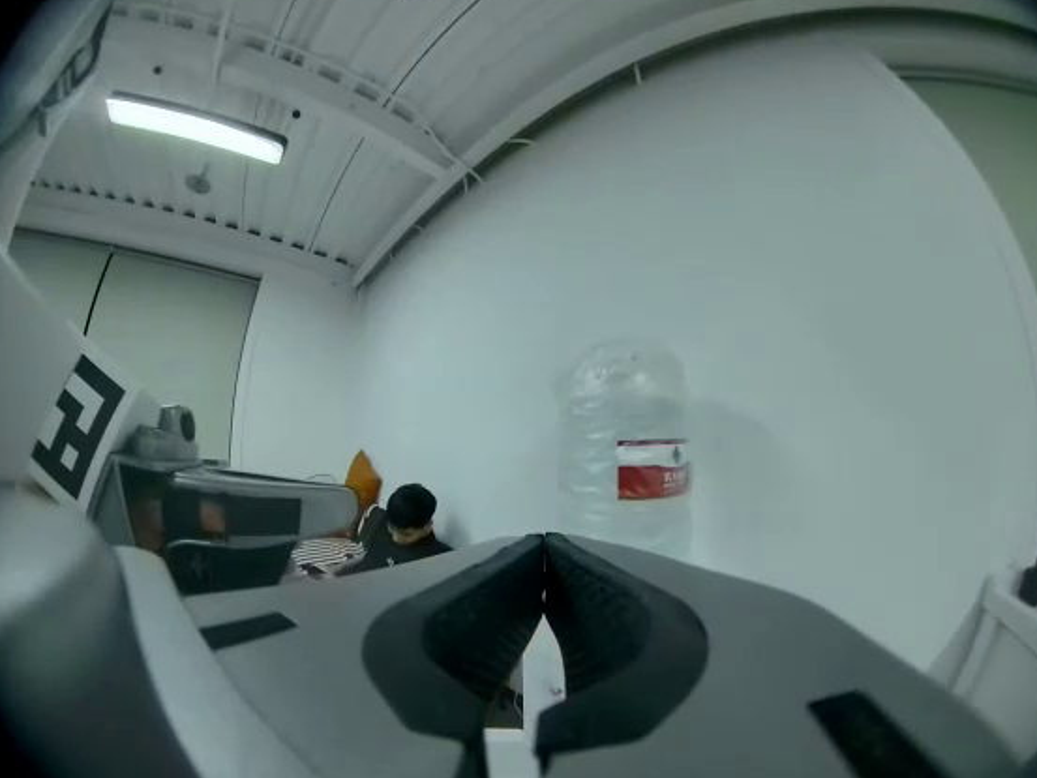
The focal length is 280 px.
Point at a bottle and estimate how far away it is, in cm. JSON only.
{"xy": [627, 437], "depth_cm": 45.0}
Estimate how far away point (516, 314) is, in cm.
107.3
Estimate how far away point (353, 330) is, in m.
2.566
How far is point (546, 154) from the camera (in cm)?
112.8
